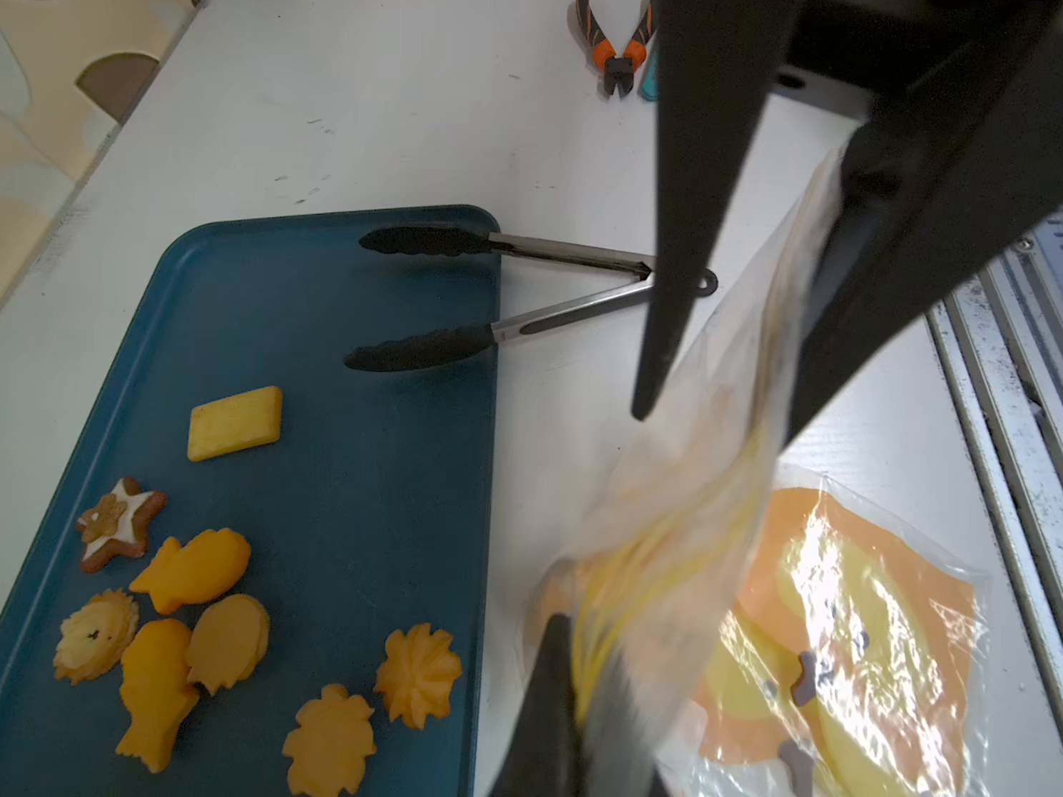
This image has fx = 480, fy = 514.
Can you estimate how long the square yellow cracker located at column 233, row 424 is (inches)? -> 2.3in.
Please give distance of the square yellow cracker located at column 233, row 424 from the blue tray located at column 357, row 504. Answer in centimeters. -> 9.7cm.
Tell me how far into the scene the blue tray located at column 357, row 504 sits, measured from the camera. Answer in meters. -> 0.284m.
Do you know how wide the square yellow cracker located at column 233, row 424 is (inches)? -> 1.4in.
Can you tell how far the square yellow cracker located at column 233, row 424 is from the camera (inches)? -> 11.8in.
